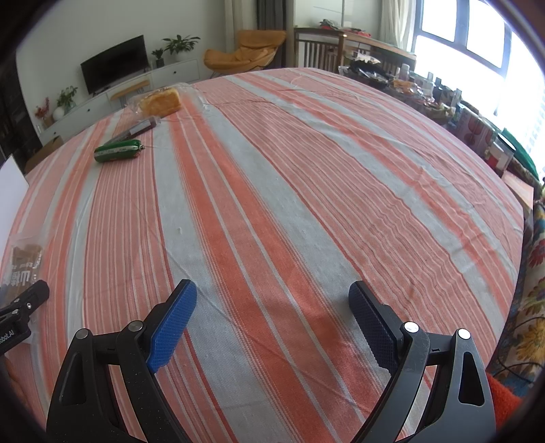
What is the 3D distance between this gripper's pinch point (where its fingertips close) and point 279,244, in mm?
26

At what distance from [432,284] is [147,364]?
0.169 m

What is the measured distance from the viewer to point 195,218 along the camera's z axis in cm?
15.3

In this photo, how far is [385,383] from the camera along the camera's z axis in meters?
0.078

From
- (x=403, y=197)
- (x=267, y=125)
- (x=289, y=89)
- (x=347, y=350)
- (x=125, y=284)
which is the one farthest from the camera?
(x=289, y=89)

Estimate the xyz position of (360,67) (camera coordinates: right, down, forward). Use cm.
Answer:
(36.0, -62.6, 60.2)

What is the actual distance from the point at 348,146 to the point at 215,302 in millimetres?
206

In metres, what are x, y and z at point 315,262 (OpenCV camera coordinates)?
(0.029, 0.023, 0.129)

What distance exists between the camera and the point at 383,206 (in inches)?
6.18

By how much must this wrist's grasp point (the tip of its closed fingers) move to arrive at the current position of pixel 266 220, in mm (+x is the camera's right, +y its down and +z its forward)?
(-3, -40, 21)

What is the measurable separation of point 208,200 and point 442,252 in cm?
19.8

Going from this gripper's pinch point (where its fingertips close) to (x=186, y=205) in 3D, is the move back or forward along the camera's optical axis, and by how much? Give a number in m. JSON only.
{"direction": "forward", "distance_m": 0.032}

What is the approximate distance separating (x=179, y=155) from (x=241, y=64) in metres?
1.747

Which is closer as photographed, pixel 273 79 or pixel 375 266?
pixel 375 266

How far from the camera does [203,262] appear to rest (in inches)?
5.11

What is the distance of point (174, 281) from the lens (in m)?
0.121

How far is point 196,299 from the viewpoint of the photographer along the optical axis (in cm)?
11.2

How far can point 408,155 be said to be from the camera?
21.0 centimetres

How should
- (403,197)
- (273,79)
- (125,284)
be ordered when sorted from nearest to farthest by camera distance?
(125,284) → (403,197) → (273,79)

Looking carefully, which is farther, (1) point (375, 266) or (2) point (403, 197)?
(2) point (403, 197)

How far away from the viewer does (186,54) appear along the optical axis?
179.0 cm

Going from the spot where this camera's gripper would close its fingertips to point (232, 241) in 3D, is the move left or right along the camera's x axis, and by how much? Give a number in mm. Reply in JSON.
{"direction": "left", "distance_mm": 26}

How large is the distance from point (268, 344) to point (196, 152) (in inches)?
7.79

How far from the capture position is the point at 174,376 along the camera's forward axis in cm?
8.5

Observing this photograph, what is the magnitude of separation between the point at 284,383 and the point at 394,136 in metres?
0.305

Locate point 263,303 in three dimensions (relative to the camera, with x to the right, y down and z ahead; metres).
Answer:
(-0.004, 0.044, 0.113)

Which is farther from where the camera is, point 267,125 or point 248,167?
point 267,125
